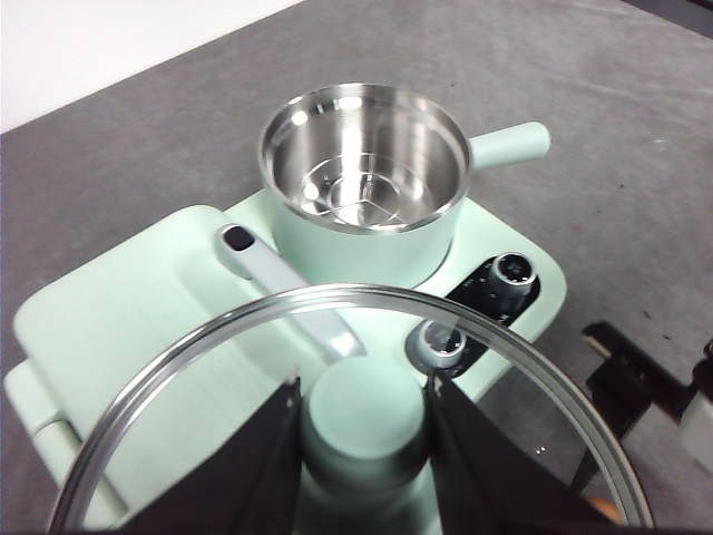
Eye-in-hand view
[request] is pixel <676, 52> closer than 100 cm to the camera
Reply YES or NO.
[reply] YES
